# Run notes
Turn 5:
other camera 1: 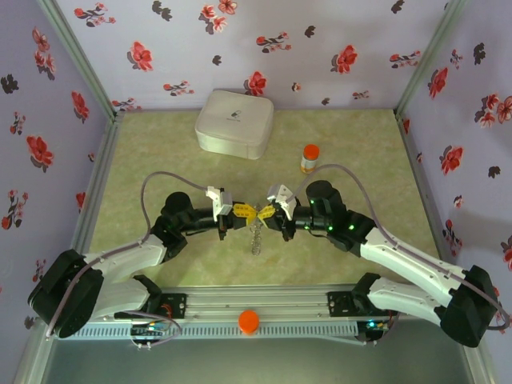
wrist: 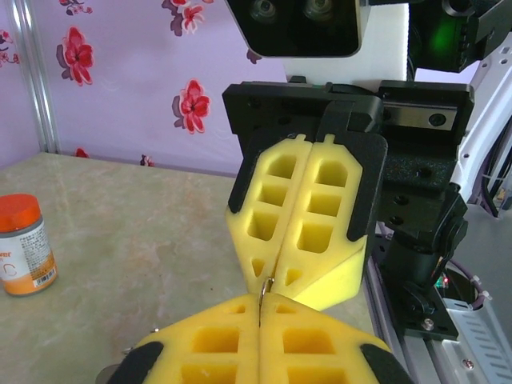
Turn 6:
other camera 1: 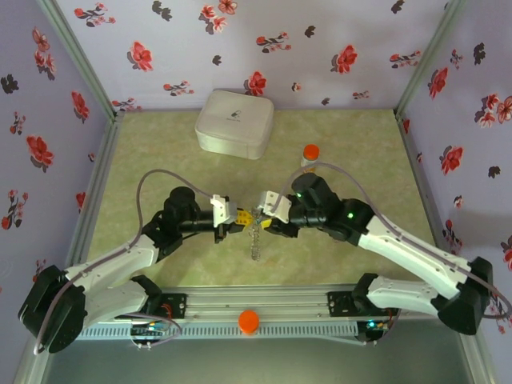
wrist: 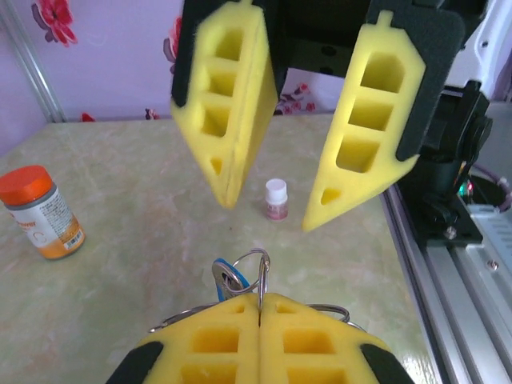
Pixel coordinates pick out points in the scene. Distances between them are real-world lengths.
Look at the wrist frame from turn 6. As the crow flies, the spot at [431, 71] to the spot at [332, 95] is 638mm.
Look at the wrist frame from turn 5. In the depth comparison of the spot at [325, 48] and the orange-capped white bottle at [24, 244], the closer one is the spot at [325, 48].
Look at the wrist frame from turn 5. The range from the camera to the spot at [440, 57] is 201mm.
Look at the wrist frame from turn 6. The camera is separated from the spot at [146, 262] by 373mm.
